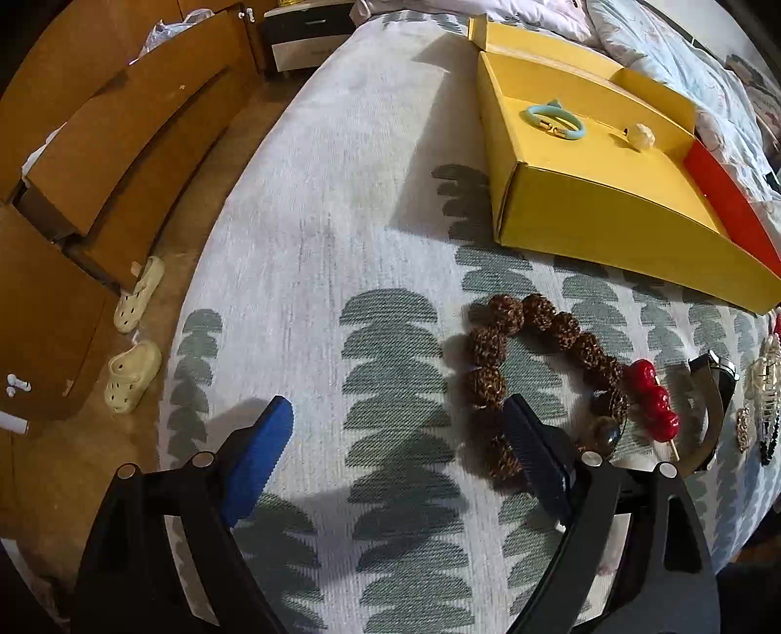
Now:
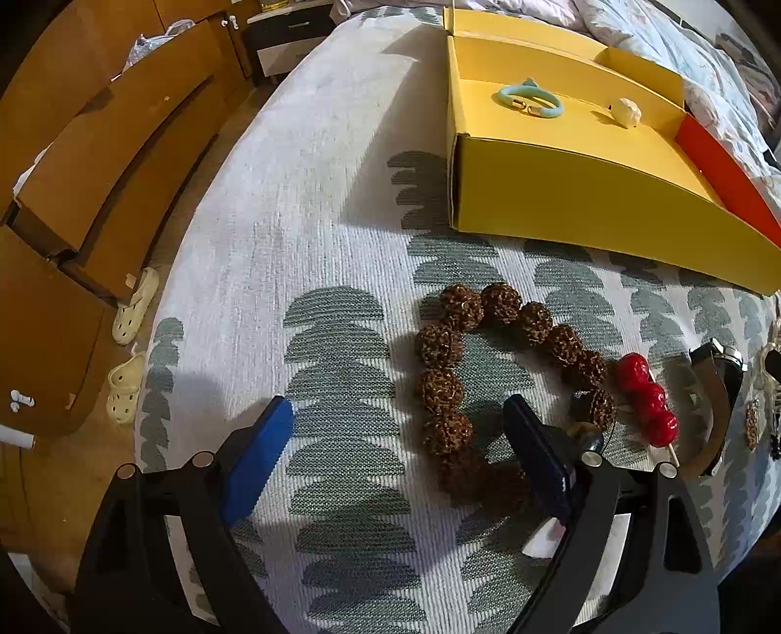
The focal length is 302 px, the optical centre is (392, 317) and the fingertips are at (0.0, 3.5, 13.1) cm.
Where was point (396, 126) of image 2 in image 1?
[436, 137]
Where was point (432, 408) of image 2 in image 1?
[481, 401]
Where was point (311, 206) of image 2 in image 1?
[361, 209]
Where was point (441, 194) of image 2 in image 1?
[483, 209]
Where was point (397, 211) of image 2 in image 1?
[444, 221]
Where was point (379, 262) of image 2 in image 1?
[431, 268]
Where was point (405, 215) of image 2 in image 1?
[452, 225]
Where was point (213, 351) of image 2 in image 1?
[259, 344]
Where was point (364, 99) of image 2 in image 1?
[403, 107]
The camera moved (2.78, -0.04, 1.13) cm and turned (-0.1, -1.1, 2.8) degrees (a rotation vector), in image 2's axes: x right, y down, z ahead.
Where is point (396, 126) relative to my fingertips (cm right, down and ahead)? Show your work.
In image 1: (436, 137)
Lens distortion: too large to triangulate
Estimated depth ≈ 18.7 cm
Right of the camera ≈ 0.3 cm
Down from the camera ≈ -13.9 cm
From the fingertips = (right, down, depth) - fingertips = (0.3, -13.9, 18.7) - (0.0, 3.5, 13.1) = (0.3, -17.4, 5.6) cm
Would closing now pinch that exact spot? no
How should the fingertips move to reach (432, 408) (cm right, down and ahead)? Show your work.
In image 1: (481, 401)
Lens distortion: too large to triangulate
Estimated depth ≈ 10.8 cm
Right of the camera ≈ 1.5 cm
Down from the camera ≈ 3.4 cm
From the fingertips = (right, down, depth) - fingertips = (1.5, 3.4, 10.8) - (0.0, 3.5, 13.1) = (1.5, -0.1, -2.3) cm
Would closing now pinch that exact spot? yes
